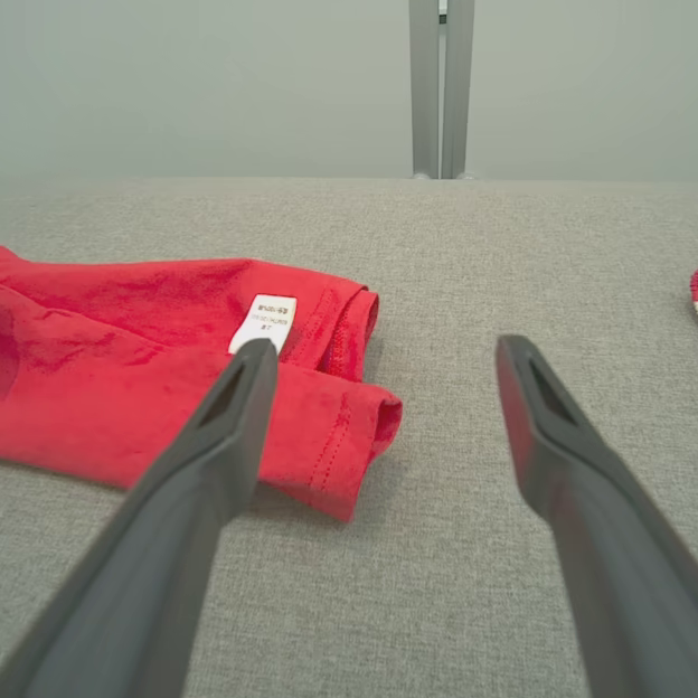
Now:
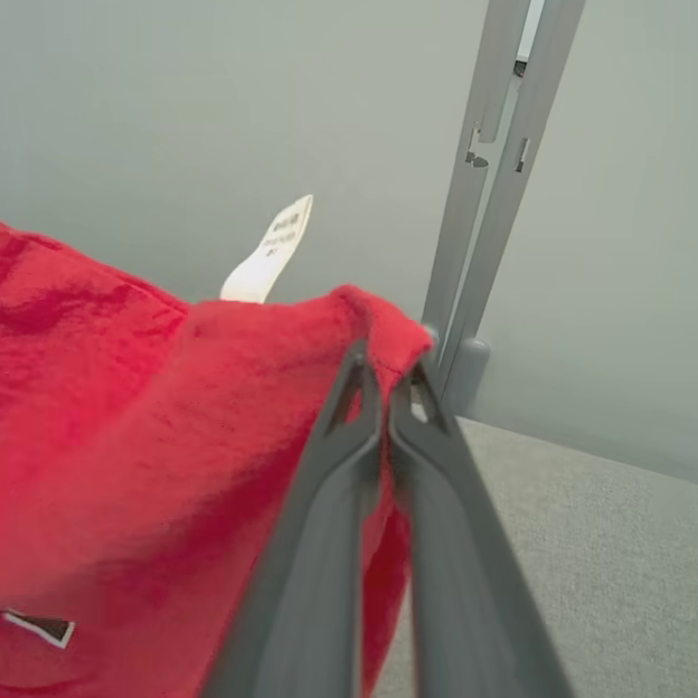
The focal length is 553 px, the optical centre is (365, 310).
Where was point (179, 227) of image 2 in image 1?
[182, 137]
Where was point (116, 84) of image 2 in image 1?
[104, 9]
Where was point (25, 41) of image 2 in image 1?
out of view
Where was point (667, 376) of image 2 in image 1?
[642, 157]
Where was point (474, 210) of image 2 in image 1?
[436, 39]
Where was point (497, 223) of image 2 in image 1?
[458, 46]
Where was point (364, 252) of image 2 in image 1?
[349, 111]
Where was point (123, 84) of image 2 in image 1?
[110, 7]
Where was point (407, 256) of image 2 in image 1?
[388, 104]
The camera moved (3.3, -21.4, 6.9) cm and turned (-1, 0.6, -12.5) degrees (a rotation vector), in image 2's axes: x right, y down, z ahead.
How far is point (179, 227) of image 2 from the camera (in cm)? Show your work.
In image 1: (182, 137)
Lens distortion: small
With the camera's turn undone = (182, 137) rotated by (1, -0.6, 12.5) degrees = (218, 89)
Disparity in y = 89 − 227 = -138 px
Pixels from centre = 89 − 310 = -221 px
Depth = (focal length × move down − pixels from centre × move ahead) ÷ disparity = (553 × (-21.4) − (-221) × 6.9) ÷ (-138) = (-11834.2 − (-1524.9)) ÷ (-138) = -10309.3 ÷ (-138) = 74.7 cm
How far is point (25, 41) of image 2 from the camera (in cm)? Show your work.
In image 1: out of view, so can't triangulate
Estimated depth ≈ 63.9 cm
